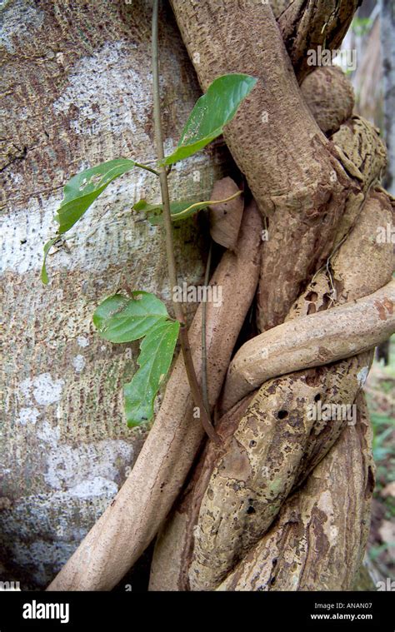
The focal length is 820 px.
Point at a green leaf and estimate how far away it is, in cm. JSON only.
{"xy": [150, 371], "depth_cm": 65.8}
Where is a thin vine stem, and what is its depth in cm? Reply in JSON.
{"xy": [205, 332], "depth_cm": 75.5}
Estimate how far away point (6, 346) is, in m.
0.754
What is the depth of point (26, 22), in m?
0.721
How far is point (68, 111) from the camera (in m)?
0.733
